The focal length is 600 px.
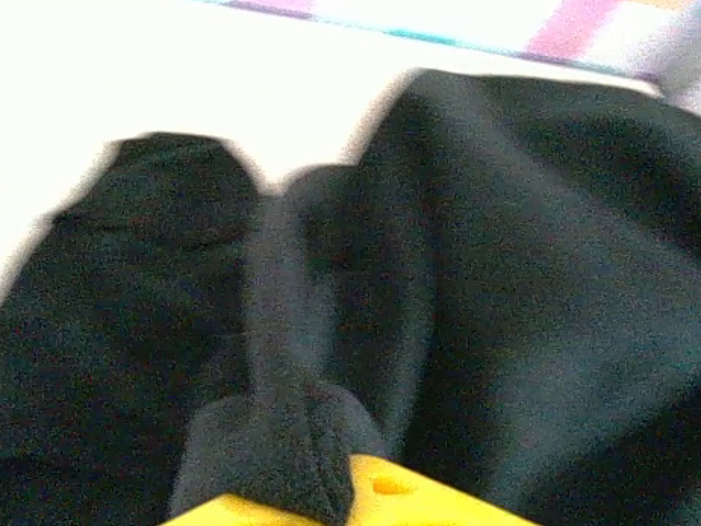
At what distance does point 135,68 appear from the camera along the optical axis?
1.486 feet

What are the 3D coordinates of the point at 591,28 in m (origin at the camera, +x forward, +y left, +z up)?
(0.704, -0.284, 0.278)

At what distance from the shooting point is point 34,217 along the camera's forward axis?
358mm

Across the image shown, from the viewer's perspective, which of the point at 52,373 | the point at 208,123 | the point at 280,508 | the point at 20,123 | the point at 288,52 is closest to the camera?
the point at 280,508

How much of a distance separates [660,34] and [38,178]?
2.398 ft

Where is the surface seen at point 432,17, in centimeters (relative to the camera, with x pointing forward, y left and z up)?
(63.1, -8.7, 26.0)

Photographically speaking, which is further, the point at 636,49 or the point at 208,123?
the point at 636,49

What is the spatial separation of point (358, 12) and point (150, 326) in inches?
16.87

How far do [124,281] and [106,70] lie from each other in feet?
0.684

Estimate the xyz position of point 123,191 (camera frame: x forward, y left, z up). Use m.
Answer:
(0.355, 0.137, 0.043)

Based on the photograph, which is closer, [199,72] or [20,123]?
[20,123]

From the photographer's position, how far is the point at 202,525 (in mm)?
68

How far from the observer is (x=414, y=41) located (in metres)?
0.619

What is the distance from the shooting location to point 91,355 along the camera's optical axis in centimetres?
29.4

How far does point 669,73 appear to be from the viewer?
31.40 inches

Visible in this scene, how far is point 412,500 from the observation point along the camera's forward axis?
0.074m

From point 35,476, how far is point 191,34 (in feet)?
1.221

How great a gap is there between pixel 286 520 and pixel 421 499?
1.7cm

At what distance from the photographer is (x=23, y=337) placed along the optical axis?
293 mm

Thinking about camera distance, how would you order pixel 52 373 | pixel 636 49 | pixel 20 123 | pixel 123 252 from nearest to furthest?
1. pixel 52 373
2. pixel 123 252
3. pixel 20 123
4. pixel 636 49

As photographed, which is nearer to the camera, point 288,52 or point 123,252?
point 123,252

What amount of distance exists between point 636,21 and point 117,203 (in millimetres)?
655

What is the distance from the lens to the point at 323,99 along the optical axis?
516mm
